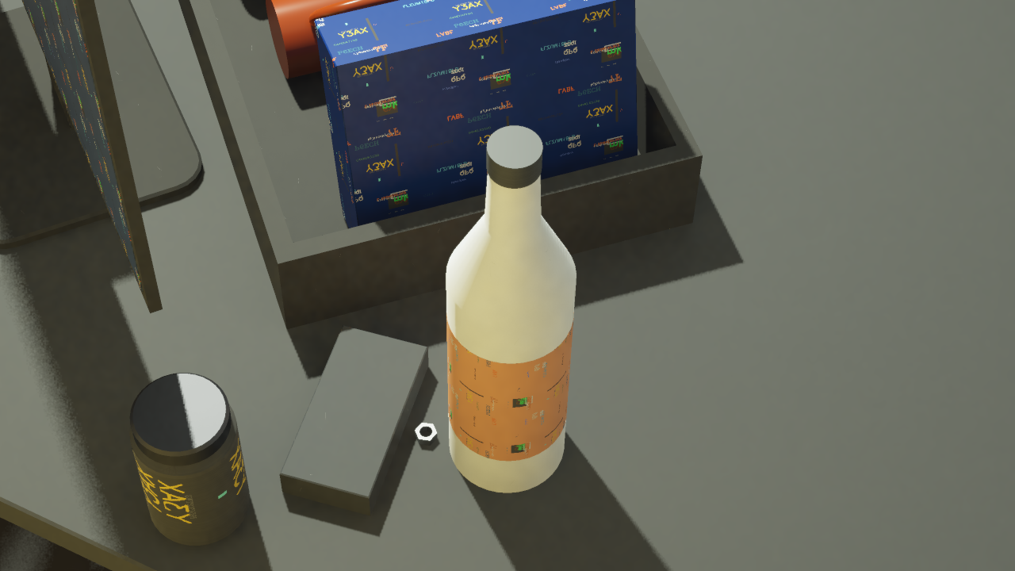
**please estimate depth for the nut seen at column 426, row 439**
4.2 feet

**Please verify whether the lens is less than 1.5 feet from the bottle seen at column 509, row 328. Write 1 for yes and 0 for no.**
0

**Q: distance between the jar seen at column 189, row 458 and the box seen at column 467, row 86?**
1.0 feet

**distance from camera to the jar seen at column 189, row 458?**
3.8 feet

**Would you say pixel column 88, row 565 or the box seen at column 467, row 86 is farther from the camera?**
Pixel column 88, row 565

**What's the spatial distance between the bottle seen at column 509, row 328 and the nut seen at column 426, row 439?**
0.6 feet

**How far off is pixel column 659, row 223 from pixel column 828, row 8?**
0.9 feet

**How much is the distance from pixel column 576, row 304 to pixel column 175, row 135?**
1.1 feet

